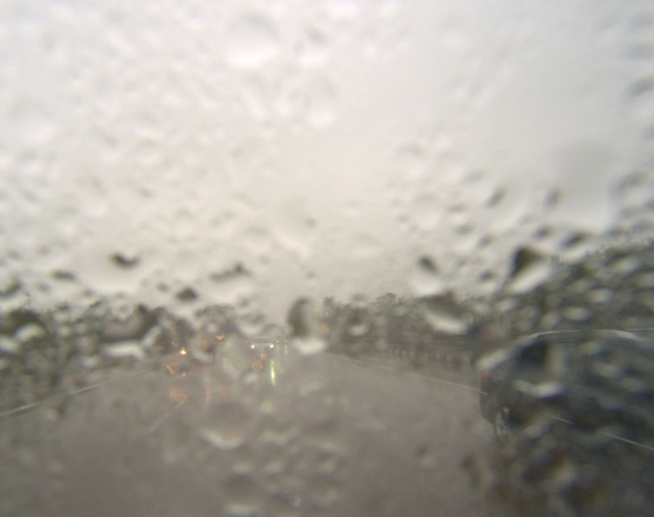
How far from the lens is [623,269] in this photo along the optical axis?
3808cm

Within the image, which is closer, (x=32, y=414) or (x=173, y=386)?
(x=32, y=414)

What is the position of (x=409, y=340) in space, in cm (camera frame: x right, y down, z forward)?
(411, 444, 2308)

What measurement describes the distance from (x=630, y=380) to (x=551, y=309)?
43.3 m

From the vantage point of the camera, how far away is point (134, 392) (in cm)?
1189

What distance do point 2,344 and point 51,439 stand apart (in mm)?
26725

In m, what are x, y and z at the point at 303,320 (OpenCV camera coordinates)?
(-0.21, 0.49, 3.28)

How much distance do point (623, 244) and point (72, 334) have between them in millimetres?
44270

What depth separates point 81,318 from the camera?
107 feet

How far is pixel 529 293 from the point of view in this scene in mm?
50224

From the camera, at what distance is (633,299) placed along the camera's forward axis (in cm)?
3600

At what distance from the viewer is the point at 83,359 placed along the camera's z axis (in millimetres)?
20224

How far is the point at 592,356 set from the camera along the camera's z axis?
6152 mm

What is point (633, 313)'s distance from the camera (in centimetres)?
3597

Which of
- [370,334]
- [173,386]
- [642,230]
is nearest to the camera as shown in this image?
[173,386]

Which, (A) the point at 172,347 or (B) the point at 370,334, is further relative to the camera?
(A) the point at 172,347

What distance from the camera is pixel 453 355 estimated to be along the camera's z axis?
18074 millimetres

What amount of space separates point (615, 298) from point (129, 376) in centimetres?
3708

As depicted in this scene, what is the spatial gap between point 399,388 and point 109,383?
1120 cm

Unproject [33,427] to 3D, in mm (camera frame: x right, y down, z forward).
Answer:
(-5730, 3205, 6965)

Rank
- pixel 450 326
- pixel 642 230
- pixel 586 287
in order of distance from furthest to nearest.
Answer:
1. pixel 450 326
2. pixel 586 287
3. pixel 642 230

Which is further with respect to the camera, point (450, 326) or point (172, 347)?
point (450, 326)

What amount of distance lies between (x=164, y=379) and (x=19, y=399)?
5.42 metres
